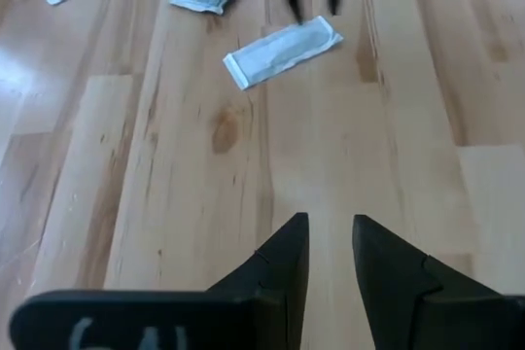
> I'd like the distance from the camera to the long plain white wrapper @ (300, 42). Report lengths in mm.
I'd estimate 252mm.
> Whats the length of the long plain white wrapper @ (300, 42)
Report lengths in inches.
I'd guess 3.6in.
